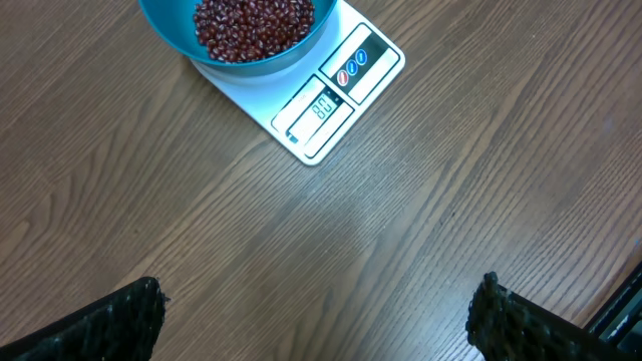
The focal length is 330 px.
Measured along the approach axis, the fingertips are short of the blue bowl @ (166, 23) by 229 mm.
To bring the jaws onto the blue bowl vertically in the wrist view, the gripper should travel 72 mm up.
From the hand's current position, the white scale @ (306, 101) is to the left.
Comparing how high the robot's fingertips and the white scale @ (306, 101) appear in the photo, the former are lower.
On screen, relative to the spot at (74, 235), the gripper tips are lower.
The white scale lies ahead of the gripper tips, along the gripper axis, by 254 mm.
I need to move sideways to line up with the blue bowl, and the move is 130 mm to the left.
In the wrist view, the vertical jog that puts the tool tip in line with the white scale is 1 mm up.
